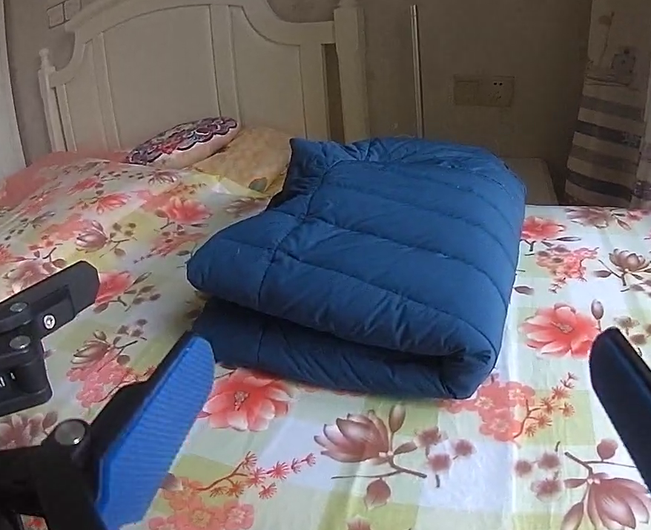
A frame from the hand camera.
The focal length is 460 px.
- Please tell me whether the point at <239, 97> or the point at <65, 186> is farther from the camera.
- the point at <239, 97>
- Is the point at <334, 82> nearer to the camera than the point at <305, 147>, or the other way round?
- the point at <305, 147>
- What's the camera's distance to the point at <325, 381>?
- ~0.353 m
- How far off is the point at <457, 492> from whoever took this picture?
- ~0.258 m
